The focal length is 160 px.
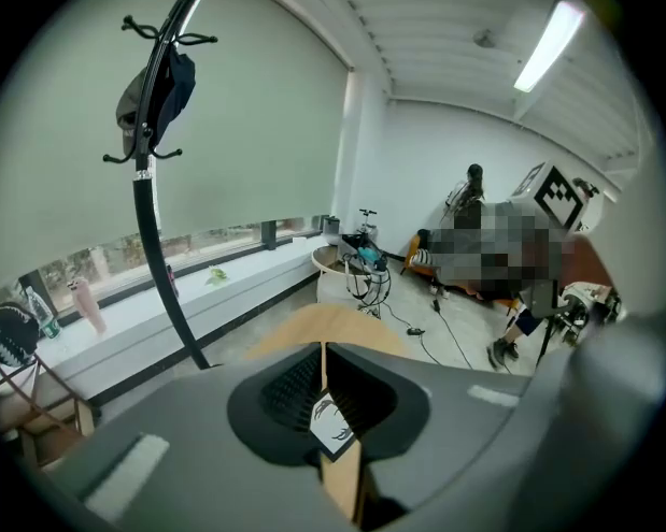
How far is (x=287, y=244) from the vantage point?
5.040ft

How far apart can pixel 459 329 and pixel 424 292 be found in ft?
2.048

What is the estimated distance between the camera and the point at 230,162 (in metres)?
0.762

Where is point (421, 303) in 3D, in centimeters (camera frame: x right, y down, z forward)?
(96.8, 41.2, 164.4)

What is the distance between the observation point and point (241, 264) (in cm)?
105.2

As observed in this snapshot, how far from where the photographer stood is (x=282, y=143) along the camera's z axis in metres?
1.005

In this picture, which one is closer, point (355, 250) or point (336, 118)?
point (355, 250)

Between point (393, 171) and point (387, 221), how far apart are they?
81.0cm

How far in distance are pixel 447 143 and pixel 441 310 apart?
2291 millimetres

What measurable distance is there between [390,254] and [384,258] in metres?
1.717

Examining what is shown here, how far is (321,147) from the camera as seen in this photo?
1.368 metres

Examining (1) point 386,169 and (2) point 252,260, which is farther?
(1) point 386,169

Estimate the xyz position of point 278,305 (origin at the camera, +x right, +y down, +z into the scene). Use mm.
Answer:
(-461, 338, 1301)

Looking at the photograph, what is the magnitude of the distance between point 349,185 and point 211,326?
1833 mm

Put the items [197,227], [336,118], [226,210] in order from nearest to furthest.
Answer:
1. [197,227]
2. [226,210]
3. [336,118]

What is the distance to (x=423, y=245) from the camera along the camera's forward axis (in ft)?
7.700

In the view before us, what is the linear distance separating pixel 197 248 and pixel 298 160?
105.3 centimetres

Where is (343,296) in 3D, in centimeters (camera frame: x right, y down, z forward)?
(8.3, 23.1, 122.7)

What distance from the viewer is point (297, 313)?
649 millimetres

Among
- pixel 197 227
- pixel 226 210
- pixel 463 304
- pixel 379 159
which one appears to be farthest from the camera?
pixel 379 159

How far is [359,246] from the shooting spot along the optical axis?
3.745 ft

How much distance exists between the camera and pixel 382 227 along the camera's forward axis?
2637mm

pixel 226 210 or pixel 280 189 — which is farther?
pixel 280 189
